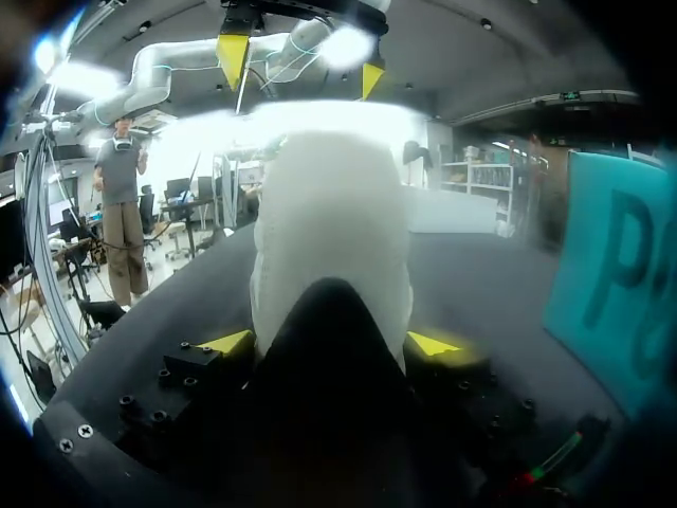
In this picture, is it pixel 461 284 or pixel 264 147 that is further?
pixel 264 147

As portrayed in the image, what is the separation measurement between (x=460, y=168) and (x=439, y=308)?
4.70 metres

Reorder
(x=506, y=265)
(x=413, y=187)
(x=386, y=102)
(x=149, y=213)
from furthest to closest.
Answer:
(x=386, y=102), (x=149, y=213), (x=413, y=187), (x=506, y=265)

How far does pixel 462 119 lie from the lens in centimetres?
323.9

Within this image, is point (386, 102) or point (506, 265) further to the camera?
point (386, 102)

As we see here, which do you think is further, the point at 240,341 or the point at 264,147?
the point at 264,147

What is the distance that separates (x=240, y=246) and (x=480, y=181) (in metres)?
4.16

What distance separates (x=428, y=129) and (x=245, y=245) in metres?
5.15

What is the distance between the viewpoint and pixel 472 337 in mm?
135

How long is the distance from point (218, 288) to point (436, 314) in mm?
211

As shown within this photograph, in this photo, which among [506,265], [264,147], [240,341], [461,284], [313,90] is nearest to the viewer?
[240,341]

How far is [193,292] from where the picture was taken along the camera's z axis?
0.20 metres

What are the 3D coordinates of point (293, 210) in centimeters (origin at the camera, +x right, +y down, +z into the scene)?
(-1.3, -1.6, 7.4)

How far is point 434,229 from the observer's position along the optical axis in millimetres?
475

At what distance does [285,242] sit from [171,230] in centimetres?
324.8

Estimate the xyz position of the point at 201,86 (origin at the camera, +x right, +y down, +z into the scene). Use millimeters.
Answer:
(-2578, -3389, 2885)

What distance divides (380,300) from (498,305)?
0.18m

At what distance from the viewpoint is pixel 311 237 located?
7.4 centimetres

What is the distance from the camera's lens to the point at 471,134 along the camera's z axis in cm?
366.4

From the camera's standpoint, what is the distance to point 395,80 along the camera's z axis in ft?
10.72

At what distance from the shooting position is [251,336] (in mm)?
104

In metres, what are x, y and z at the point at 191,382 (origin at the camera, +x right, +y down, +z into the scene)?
(-0.048, 0.043, 0.057)

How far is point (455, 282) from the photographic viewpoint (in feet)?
0.75
